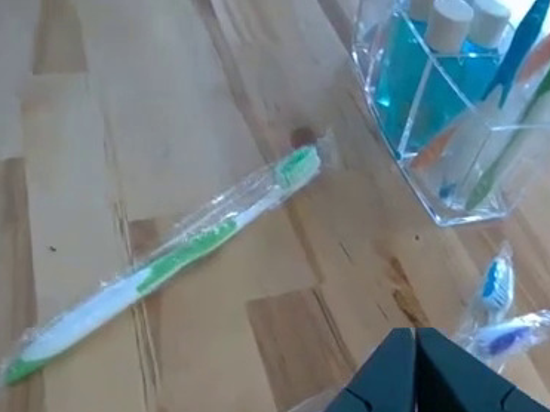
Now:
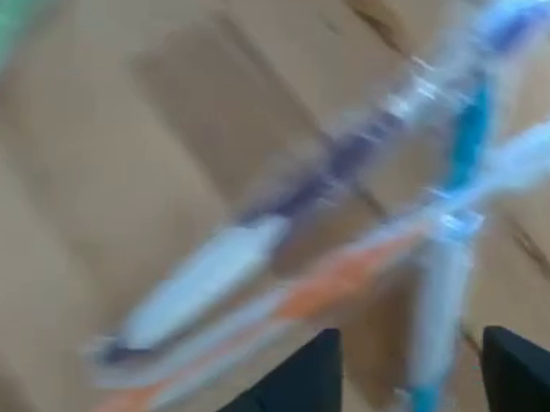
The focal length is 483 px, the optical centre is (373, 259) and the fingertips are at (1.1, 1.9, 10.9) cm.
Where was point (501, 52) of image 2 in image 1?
[492, 354]
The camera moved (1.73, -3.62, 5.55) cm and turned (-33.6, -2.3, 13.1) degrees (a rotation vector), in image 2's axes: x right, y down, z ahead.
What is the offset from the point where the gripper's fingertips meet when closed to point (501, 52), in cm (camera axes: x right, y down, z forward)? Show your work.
In image 1: (492, 354)
Lens distortion: small, but the shift is too small to rely on once the turn is undone
Estimated depth ~ 15.3 cm
Right of the camera = (x - centre x) * depth / focal length = (501 - 373) * 15.3 / 483 = 4.1 cm
Down from the camera = (y - centre y) * depth / focal length = (52 - 259) * 15.3 / 483 = -6.6 cm
Offset = (right, down, depth) - fingertips = (4.1, -6.6, 15.3) - (1.1, 1.9, 10.9) = (3.0, -8.5, 4.4) cm
Is that point where the fingertips would close? no
